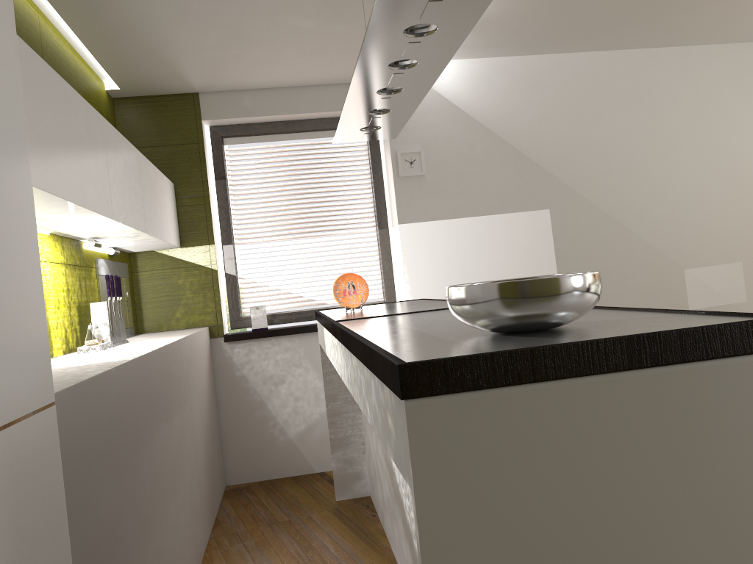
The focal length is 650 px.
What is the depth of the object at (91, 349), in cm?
292.8
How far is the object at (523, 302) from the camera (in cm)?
133.4
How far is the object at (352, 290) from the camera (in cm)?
323.3
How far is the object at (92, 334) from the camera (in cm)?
292.9
